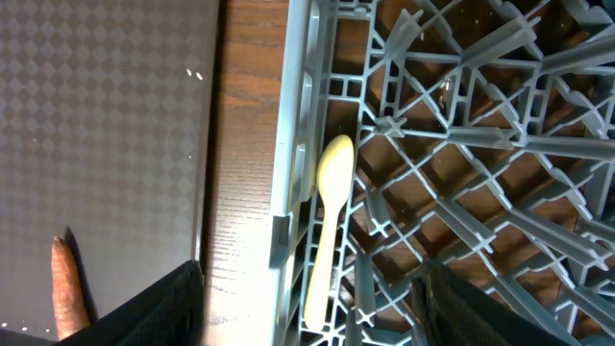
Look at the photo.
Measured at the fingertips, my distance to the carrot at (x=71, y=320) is 32.3 cm.
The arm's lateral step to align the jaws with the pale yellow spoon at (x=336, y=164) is 2.1 cm right.
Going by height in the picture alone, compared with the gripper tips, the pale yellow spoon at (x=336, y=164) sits higher.
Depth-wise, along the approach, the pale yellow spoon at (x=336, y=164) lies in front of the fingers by 12.7 cm.
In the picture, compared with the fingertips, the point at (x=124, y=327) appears lower.
